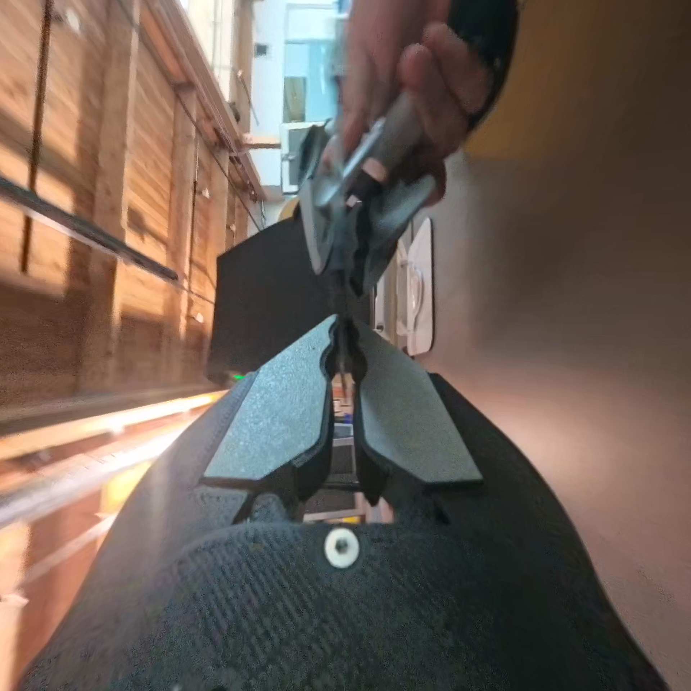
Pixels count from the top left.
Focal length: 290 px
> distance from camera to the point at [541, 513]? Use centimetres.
5.8 centimeters
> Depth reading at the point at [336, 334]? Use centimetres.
11.9 centimeters
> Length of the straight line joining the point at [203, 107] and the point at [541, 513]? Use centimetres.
659.2 centimeters
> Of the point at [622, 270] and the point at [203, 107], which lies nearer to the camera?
The point at [622, 270]
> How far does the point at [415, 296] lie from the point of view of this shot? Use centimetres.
52.3 centimeters
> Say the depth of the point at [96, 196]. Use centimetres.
298.4 centimeters
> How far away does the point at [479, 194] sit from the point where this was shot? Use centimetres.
30.9 centimeters
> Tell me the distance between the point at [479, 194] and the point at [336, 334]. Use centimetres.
28.6 centimeters
